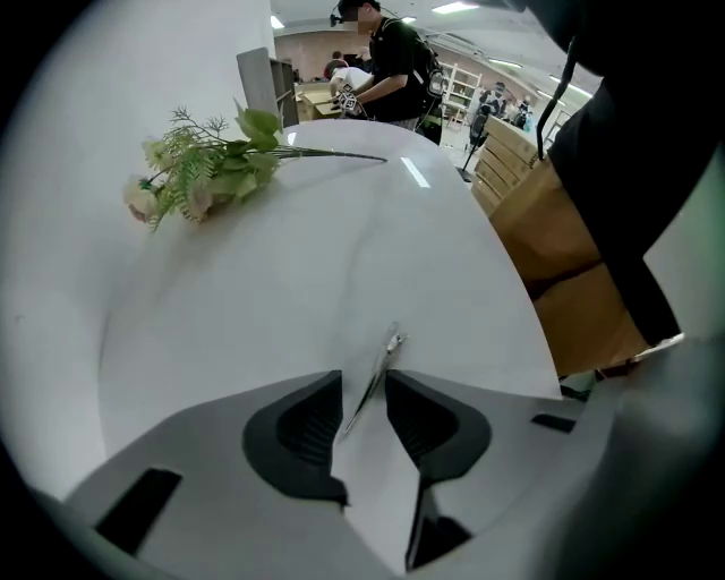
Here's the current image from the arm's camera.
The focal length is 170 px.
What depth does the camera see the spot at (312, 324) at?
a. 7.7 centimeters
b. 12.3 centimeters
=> b
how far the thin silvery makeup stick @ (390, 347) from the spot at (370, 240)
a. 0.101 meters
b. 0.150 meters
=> a
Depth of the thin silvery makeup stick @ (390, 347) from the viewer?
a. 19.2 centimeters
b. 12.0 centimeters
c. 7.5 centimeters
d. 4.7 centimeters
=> b
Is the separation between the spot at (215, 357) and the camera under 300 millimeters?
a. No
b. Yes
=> b
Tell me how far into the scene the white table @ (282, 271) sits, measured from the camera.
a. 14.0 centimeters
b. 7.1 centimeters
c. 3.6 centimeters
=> a
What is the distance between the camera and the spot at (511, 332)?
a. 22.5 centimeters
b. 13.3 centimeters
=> b
